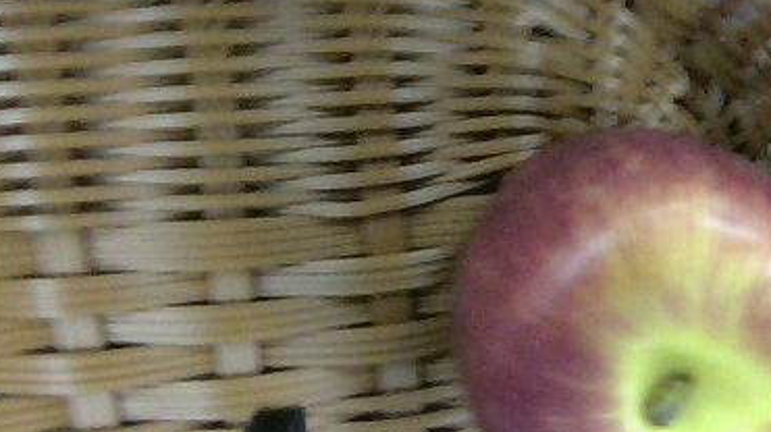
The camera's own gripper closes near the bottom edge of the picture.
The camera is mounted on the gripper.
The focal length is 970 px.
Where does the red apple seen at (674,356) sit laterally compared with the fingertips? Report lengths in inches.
Right 0.5 in.
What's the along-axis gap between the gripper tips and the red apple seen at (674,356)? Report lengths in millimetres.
Roughly 6 mm.
